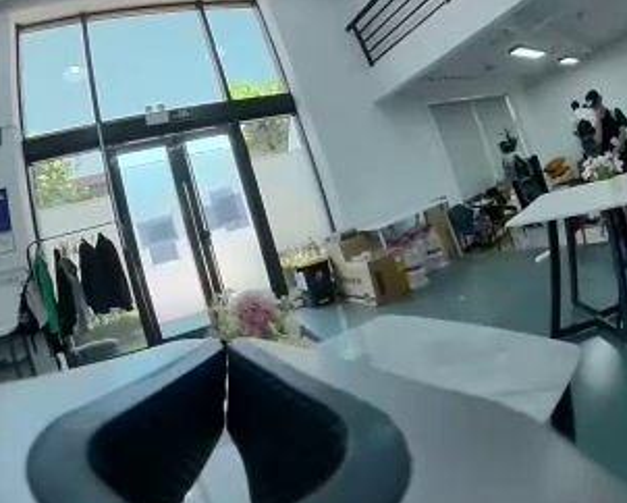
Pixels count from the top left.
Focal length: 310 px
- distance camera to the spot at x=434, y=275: 3742 mm
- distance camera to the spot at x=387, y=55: 3762 mm
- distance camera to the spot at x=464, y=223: 4891 mm
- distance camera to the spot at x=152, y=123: 3038 mm
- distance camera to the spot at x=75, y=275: 2390 mm
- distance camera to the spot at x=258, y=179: 3714 mm
